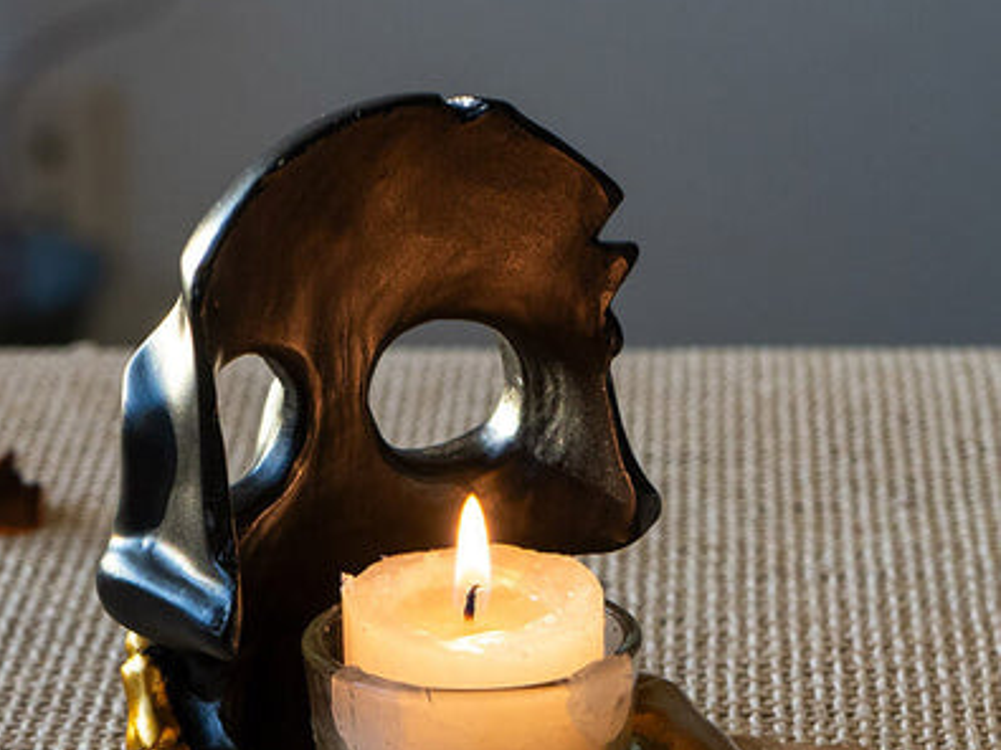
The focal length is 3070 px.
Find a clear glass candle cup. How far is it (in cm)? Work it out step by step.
Location: (465, 728)
Opposite edges: (315, 736), (627, 720)
Apparent size = √((627 − 315)² + (736 − 720)²) = 312 px
Real size ≈ 4.8 cm
Distance = focal length × real size / apparent size = 3070 × 4.8 / 312 = 47.2 cm
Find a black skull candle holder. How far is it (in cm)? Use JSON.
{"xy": [373, 500], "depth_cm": 50.7}
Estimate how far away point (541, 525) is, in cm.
52.1
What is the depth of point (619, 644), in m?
0.479
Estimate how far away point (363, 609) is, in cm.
47.6
